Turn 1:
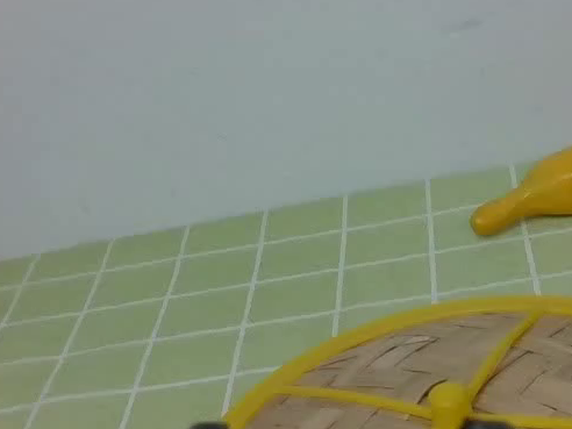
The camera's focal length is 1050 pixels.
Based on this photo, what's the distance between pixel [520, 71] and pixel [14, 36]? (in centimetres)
About 26.3 centimetres.
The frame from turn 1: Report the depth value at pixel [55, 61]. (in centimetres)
About 55.5 centimetres.
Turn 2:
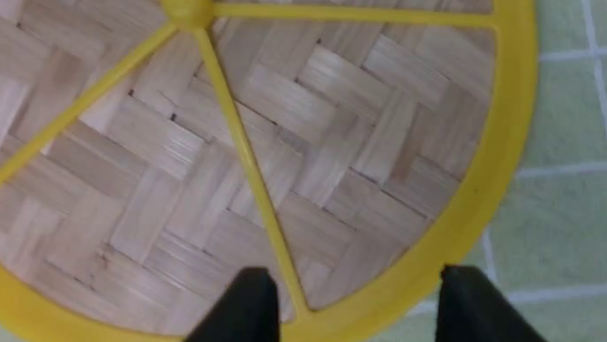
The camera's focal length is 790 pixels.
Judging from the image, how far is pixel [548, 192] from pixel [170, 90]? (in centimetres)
About 12.5 centimetres.
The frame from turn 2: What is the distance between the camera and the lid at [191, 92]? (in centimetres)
About 24.1 centimetres.
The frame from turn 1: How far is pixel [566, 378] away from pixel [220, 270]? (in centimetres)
About 22.0 centimetres.
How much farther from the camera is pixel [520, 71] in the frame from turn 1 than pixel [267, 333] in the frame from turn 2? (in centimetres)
45.0 centimetres.
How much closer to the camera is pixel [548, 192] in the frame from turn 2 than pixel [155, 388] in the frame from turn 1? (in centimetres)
20.5 centimetres.
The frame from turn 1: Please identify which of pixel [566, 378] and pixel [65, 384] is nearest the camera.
Pixel [566, 378].
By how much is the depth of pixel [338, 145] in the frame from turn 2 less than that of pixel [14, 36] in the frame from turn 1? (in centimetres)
30.5 centimetres.
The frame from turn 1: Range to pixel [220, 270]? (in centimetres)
About 53.9 centimetres.
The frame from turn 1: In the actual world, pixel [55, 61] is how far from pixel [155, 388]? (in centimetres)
About 19.3 centimetres.
